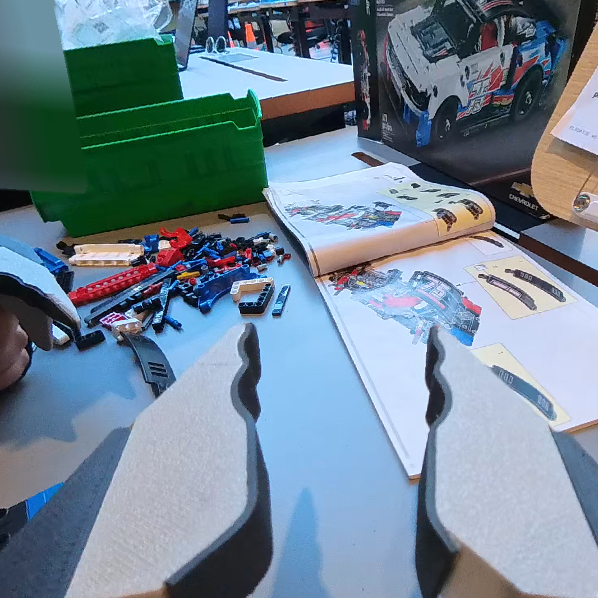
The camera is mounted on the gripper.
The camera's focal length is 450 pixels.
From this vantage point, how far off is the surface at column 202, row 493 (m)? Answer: That's 0.075 m.
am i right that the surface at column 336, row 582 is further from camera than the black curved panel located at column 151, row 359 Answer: no
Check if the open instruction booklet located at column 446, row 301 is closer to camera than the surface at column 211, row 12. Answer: yes
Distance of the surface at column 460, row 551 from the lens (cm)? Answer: I'd estimate 6.0 cm.
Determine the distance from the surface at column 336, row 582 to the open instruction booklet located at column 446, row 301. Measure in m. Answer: About 0.243 m, straight-line.
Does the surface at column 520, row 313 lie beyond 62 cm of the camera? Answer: no
